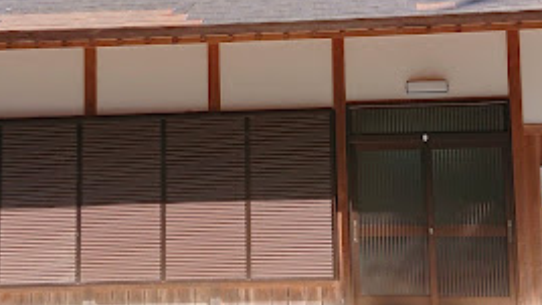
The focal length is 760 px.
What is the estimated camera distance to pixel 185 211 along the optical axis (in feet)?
23.8

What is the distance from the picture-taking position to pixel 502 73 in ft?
22.8

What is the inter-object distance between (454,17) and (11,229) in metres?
4.57

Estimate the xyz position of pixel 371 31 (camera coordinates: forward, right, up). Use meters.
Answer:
(6.54, 0.88, 1.06)

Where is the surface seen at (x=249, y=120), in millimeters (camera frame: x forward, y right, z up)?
(7197, -199, 314)

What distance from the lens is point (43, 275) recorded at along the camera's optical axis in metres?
7.34

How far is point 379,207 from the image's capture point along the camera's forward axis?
712 centimetres

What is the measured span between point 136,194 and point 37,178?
98 cm

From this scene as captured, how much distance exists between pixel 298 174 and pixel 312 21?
1.54 meters

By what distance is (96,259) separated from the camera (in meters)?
7.31

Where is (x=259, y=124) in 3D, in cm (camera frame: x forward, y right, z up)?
(719, -10, 28)

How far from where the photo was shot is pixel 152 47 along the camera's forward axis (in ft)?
24.1

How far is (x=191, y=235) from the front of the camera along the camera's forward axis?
23.8 ft

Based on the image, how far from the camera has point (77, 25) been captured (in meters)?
6.72

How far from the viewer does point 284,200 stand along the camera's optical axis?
7.16 meters

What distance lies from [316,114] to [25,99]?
9.37ft

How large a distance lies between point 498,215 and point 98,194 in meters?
3.77

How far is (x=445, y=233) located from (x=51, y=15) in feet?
13.8
